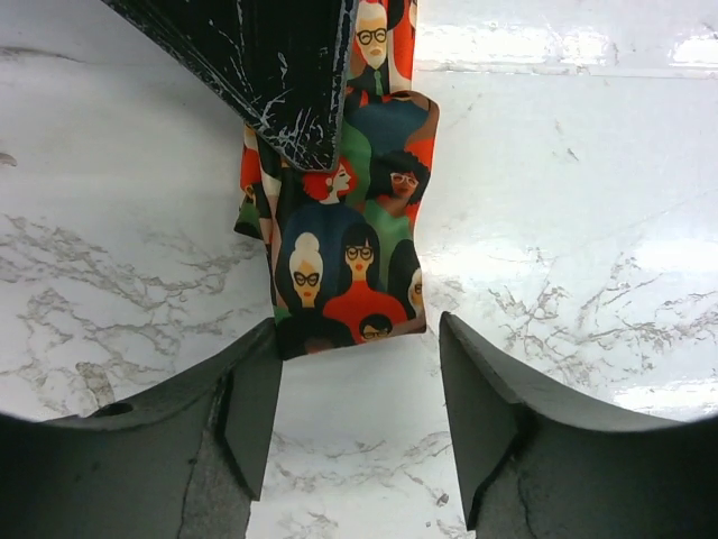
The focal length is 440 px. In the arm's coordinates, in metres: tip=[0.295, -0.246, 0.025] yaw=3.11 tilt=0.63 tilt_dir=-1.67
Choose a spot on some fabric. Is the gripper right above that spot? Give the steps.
Fabric: pixel (334, 230)
Where the gripper would land: (360, 326)
Offset right in the picture ≈ -0.007 m
Offset up in the picture ≈ 0.036 m
Picture right, in the arm's axes = (cos(yaw), sin(yaw)) = (cos(3.11), sin(3.11)) = (-1.000, 0.032)
Picture up, in the arm's axes = (-sin(yaw), cos(yaw)) = (-0.032, -1.000)
Move = offset right × picture right + offset up × picture up = -0.007 × (-1.000, 0.032) + 0.036 × (-0.032, -1.000) = (0.006, -0.036) m
Goal = tip + move = (0.295, -0.246) + (0.006, -0.036) = (0.301, -0.282) m
Length of the move = √(0.006² + (-0.036)²) = 0.036 m
Lined up (within 0.02 m)? 0.036 ≥ 0.02, so no
